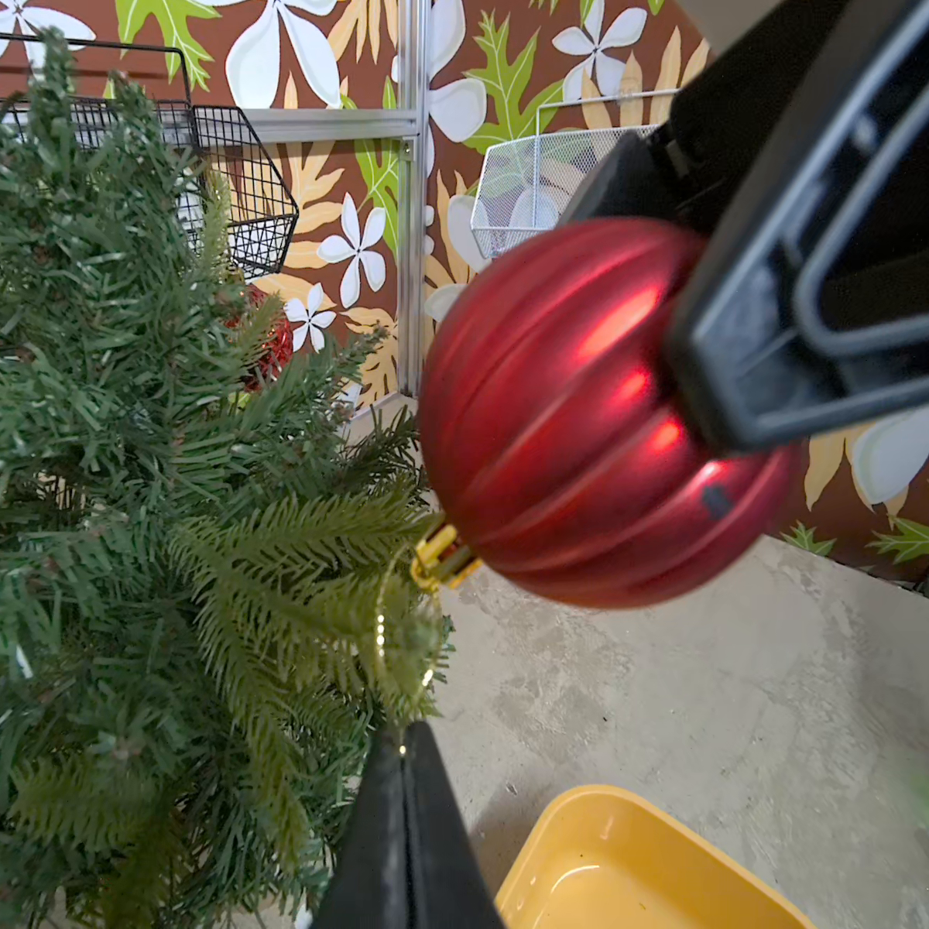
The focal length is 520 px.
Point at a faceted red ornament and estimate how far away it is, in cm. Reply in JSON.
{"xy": [587, 495], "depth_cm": 6.5}
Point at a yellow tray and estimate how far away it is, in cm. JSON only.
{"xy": [614, 865], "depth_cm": 32.9}
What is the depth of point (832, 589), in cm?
54.2
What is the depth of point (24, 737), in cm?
15.8
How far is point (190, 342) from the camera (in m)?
0.163
